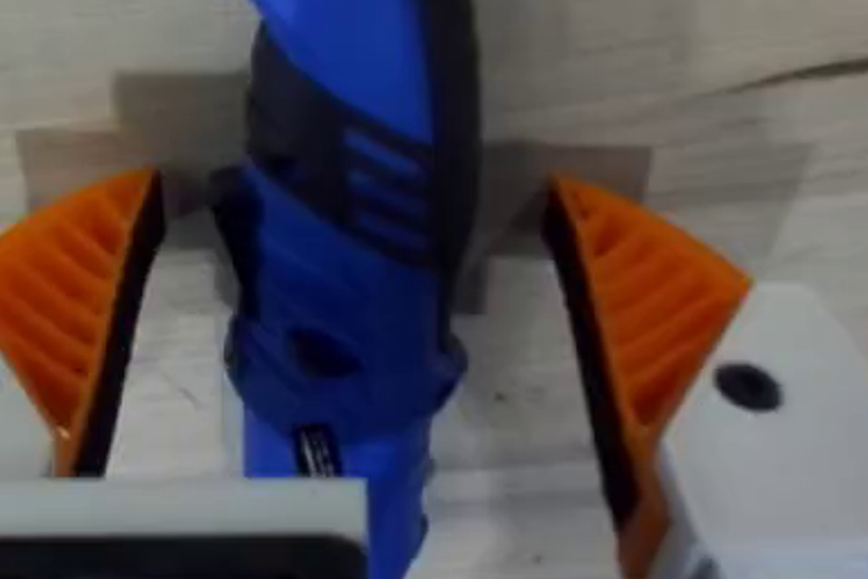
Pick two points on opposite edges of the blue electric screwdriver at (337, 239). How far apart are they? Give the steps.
True span ~ 5.8 cm
Opposite edges: (224, 239), (466, 239)
Span in pixels = 466 - 224 = 242 px
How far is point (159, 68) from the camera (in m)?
0.191
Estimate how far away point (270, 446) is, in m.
0.199
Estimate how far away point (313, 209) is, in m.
0.182
